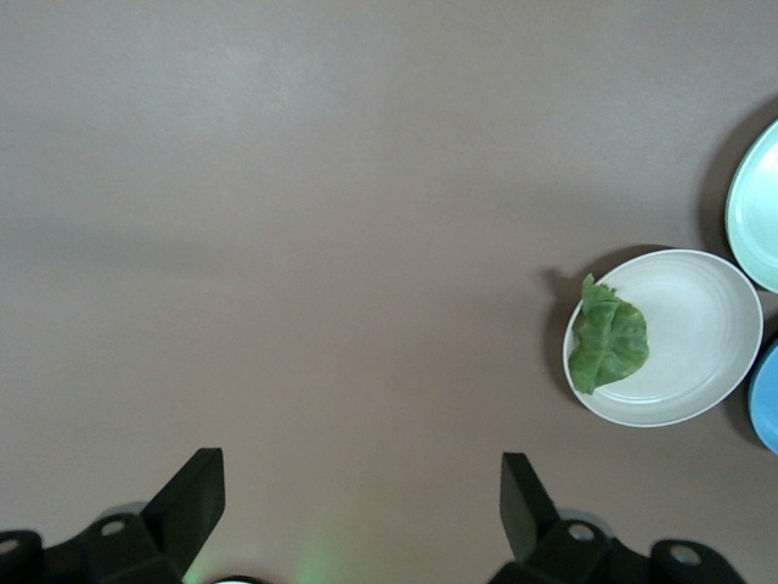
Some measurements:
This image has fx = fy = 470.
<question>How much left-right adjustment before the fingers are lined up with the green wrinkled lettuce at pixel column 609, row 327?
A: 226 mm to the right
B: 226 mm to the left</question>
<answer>A</answer>
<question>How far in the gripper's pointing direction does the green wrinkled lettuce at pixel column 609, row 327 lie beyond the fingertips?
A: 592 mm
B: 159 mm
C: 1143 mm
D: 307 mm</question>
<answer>D</answer>
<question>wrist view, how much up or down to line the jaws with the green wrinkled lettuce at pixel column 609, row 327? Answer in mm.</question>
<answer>5 mm up</answer>
